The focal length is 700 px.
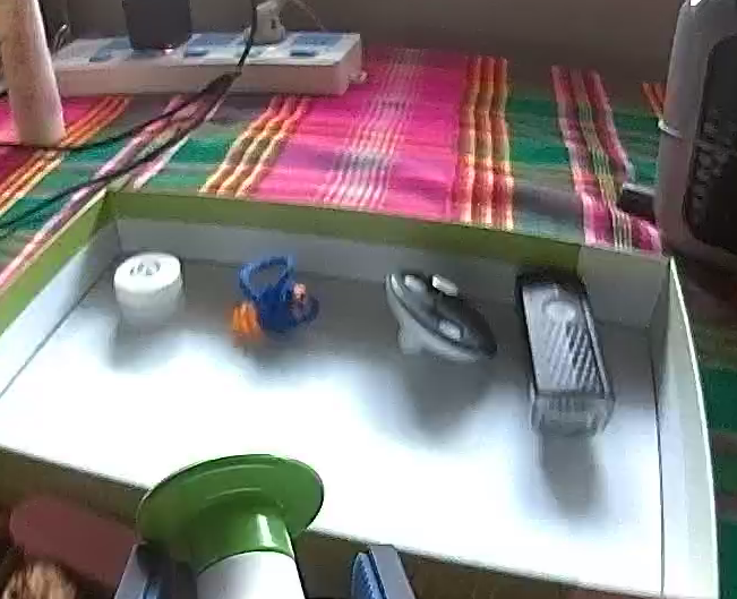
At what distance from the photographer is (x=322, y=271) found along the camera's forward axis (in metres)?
0.287

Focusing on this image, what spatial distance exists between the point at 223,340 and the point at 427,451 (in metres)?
0.091

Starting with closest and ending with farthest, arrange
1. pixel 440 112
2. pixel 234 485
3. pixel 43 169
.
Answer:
pixel 234 485, pixel 43 169, pixel 440 112

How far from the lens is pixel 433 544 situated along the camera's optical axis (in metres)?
0.191

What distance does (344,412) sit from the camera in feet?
0.756

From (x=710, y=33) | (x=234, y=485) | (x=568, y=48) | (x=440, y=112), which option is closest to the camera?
(x=234, y=485)

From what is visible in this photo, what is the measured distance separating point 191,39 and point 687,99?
385 mm

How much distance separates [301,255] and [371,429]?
0.296 feet

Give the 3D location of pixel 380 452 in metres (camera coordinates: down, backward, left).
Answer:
(0.048, -0.218, -0.004)

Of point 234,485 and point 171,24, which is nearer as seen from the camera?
point 234,485

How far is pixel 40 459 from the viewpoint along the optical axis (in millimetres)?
166

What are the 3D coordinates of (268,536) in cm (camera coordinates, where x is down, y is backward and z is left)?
(3.7, -10.4, 1.5)

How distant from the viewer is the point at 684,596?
0.455 ft

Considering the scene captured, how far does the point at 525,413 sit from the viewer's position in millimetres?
231

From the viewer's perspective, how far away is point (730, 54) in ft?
0.821

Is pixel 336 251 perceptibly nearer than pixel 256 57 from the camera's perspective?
Yes

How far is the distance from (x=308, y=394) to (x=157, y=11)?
374 millimetres

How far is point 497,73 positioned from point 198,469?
0.477 metres

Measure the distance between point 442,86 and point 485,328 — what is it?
0.291 meters

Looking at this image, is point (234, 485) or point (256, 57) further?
point (256, 57)

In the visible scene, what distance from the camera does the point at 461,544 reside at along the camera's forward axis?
0.190m

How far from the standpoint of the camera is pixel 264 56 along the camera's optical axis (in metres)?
0.468

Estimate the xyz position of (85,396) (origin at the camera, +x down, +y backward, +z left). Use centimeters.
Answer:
(3.4, -23.4, 10.1)
